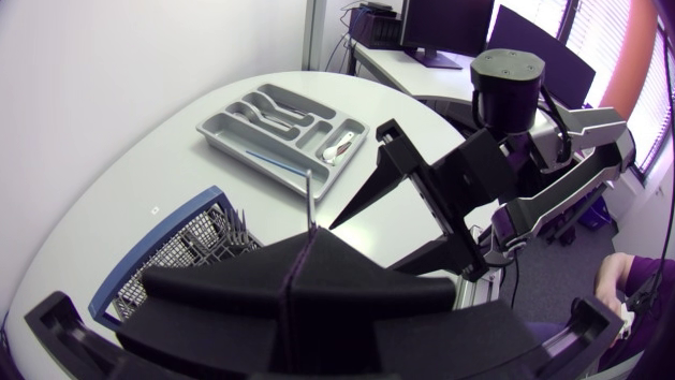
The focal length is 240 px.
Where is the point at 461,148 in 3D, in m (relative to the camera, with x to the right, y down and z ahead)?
(0.078, -0.024, 0.136)

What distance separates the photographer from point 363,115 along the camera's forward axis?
715 millimetres

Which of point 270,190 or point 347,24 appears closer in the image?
point 270,190

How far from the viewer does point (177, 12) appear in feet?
1.44

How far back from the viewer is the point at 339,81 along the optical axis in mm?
852

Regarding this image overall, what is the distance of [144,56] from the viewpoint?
425 mm

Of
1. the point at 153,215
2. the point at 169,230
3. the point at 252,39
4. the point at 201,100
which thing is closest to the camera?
the point at 169,230

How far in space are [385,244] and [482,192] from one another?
1.107 feet

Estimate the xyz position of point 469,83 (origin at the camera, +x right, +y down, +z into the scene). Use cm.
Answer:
(73.8, -56.9, 110.4)

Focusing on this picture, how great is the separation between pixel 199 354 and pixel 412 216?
509 mm

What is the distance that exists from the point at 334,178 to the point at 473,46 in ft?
4.34

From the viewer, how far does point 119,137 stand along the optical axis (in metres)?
0.47

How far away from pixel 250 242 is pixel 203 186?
0.870ft

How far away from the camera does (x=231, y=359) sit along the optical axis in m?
0.03

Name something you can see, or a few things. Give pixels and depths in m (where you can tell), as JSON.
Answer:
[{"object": "blue handle", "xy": [140, 253], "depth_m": 0.162}, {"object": "organizer", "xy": [233, 141]}]

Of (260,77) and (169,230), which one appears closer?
(169,230)

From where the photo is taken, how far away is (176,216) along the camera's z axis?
19.3cm

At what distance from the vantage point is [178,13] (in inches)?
17.48
